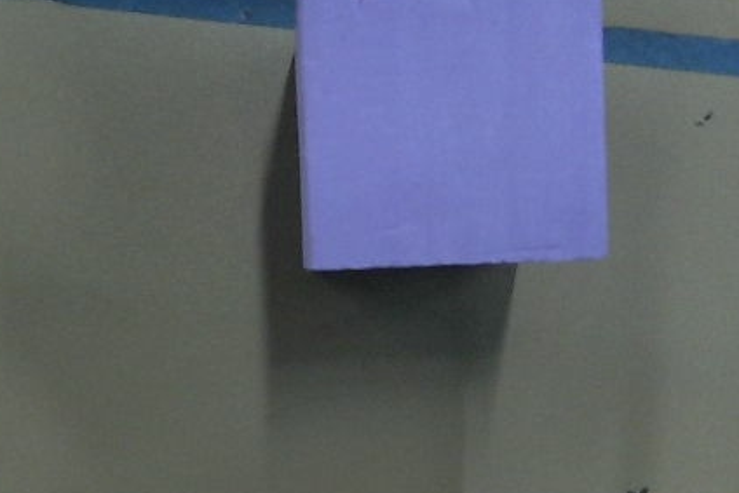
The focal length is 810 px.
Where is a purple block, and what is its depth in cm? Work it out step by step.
Position in the image: (450, 77)
Edge pixels: (299, 117), (604, 110)
Span in pixels = sqrt((604 - 299)^2 + (117 - 110)^2) = 305 px
Physical span ≈ 6.1 cm
Depth = focal length * physical span / span in pixels = 810 * 6.1 / 305 = 16.2 cm
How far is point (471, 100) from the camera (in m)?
0.159
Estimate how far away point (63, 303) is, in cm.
21.6
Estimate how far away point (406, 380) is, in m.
0.221
